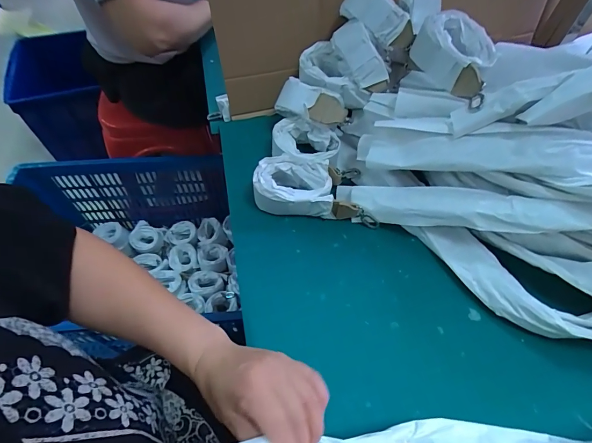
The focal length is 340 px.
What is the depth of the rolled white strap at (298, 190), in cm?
47.7
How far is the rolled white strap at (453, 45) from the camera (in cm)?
44.3
